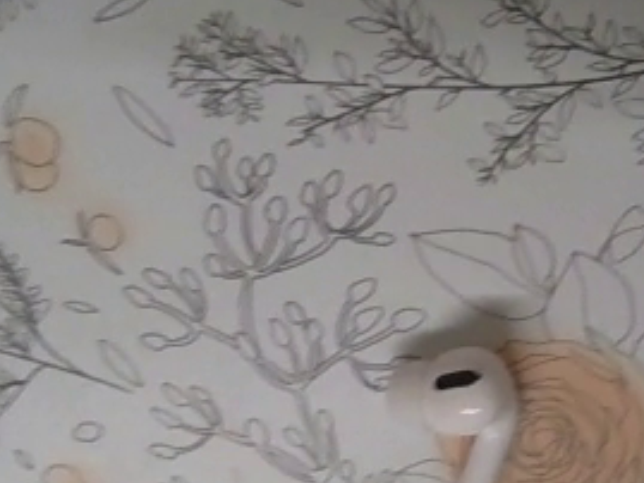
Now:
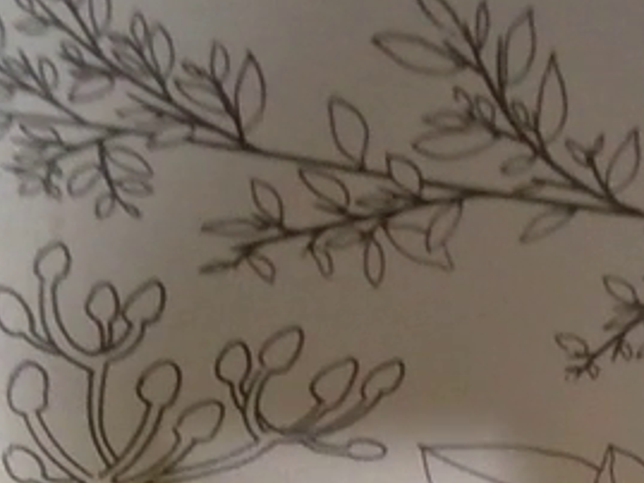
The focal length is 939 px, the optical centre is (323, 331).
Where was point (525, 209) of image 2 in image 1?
[435, 92]
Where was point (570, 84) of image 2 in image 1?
[442, 28]
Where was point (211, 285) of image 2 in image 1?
[294, 152]
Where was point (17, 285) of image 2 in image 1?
[207, 163]
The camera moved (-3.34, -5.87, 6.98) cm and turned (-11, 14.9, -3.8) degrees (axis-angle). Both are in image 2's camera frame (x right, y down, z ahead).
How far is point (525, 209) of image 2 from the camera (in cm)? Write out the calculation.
Match in image 1: (435, 92)
Lens distortion: small
With the camera's turn undone = (435, 92) rotated by (11, -14.9, 3.8) degrees = (211, -113)
Shift in y = -113 - 209 = -322 px
Pixels from centre = -113 - 331 = -444 px
Depth = (focal length * move down - pixels from centre * move ahead) / shift = (939 * (-5.87) - (-444) * 6.98) / (-322) = (-5511.93 - (-3099.12)) / (-322) = -2412.81 / (-322) = 7.5 cm
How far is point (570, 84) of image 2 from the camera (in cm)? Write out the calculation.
Match in image 1: (442, 28)
Lens distortion: small
With the camera's turn undone = (442, 28) rotated by (11, -14.9, 3.8) degrees = (223, -186)
Shift in x = 223 - 570 = -347 px
Pixels from centre = 223 - 323 = -100 px
Depth = (focal length * move right - pixels from centre * move ahead) / shift = (939 * (-3.34) - (-100) * 6.98) / (-347) = (-3136.26 - (-698)) / (-347) = -2438.26 / (-347) = 7.0 cm
